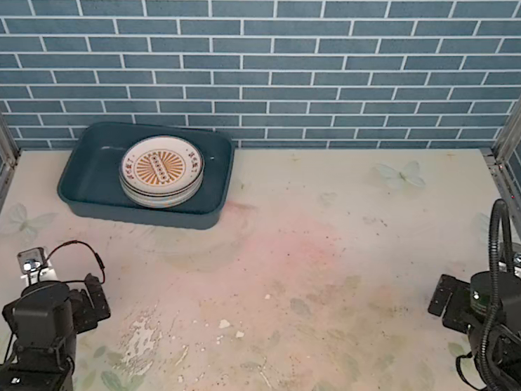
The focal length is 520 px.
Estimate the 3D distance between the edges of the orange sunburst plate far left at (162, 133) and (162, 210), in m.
0.201
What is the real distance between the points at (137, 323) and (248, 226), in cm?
31.3
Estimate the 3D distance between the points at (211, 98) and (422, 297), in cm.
61.9
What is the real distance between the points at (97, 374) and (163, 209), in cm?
35.1
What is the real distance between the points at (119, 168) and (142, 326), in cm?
35.6
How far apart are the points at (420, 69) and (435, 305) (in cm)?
55.0
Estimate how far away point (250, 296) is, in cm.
100.0
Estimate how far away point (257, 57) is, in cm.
108.3
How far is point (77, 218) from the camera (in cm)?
112.0
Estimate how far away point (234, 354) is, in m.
0.922
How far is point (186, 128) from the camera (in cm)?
123.6
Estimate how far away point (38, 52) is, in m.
1.081
